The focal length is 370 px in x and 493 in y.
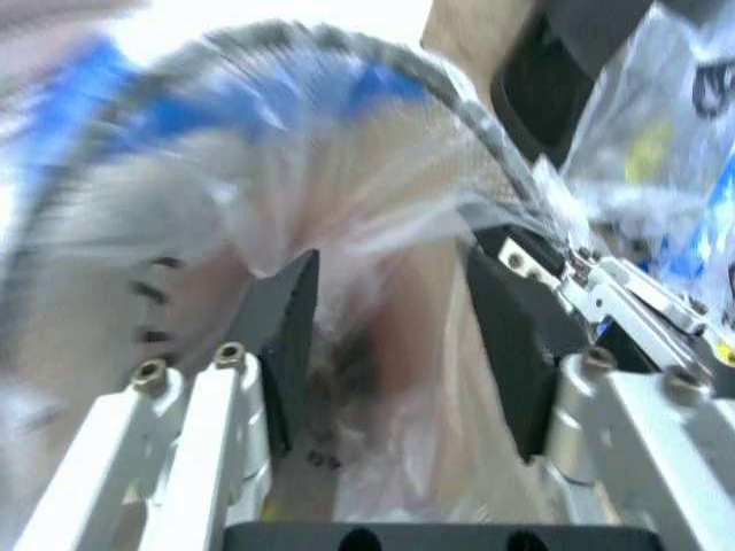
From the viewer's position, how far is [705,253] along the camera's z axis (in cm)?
52.2

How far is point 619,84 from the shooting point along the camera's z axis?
1.872 ft

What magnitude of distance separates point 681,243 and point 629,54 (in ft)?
0.73

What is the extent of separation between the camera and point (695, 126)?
0.54 meters

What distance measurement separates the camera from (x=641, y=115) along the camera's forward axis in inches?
23.24

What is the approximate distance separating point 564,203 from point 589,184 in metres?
0.07

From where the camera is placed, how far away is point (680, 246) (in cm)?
55.4

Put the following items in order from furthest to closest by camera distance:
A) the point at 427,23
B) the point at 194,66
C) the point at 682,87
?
the point at 427,23, the point at 682,87, the point at 194,66

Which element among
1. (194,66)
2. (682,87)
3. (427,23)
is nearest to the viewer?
(194,66)

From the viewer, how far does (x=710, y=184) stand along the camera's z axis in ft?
1.70

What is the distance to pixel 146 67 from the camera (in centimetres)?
12.7

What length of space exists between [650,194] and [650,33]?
0.19 meters

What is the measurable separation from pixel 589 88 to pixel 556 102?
58mm

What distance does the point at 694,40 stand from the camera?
0.51 m

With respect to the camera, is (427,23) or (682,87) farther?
(427,23)

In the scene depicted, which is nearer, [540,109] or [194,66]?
[194,66]

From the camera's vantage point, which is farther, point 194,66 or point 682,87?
point 682,87

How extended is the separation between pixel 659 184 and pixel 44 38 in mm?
771

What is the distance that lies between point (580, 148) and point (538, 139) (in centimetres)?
7.6

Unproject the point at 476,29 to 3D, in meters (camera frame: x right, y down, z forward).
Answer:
(0.242, -0.412, 0.830)

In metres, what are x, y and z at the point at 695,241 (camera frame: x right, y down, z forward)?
(0.466, -0.036, 0.530)

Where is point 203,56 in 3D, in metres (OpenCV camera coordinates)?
(-0.059, -0.059, 0.134)

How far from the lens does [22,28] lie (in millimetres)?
260
